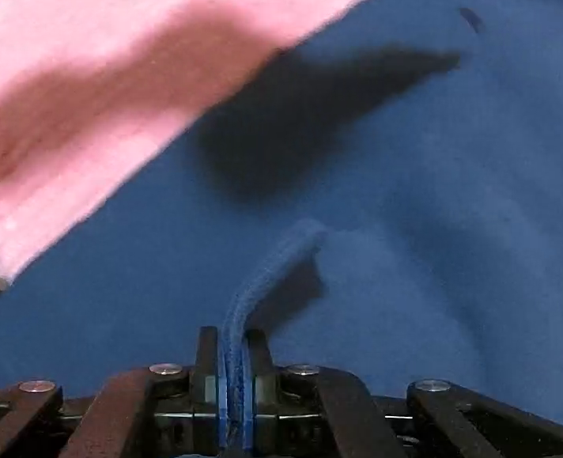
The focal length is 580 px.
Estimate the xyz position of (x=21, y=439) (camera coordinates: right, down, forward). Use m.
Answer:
(-0.034, 0.029, 0.070)

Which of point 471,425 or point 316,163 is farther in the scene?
point 316,163

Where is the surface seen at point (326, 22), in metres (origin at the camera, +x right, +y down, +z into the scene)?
(0.032, -0.136, 0.372)

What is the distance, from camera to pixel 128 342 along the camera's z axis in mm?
214

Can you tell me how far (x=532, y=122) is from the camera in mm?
282

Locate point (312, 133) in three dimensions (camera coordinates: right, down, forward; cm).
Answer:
(1.7, -4.9, 30.2)

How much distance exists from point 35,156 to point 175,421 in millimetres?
293

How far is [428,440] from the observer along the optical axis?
7.9 cm

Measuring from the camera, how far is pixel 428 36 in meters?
0.334

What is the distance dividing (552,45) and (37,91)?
0.339 meters

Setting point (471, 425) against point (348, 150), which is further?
point (348, 150)

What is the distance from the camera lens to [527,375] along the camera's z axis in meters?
0.201

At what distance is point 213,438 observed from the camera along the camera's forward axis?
91mm

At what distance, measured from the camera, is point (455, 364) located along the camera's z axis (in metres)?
0.202

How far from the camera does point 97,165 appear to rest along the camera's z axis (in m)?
0.325

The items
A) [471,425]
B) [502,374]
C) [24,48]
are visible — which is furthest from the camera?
[24,48]

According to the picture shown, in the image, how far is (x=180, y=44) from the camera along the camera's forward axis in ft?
1.264

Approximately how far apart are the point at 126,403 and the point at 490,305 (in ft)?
0.588

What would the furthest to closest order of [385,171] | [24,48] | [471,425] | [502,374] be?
[24,48] > [385,171] > [502,374] > [471,425]

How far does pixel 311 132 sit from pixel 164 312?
0.127 meters

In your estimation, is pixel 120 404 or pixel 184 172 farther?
pixel 184 172

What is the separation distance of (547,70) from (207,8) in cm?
24.6

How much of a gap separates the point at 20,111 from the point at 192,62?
0.404 ft
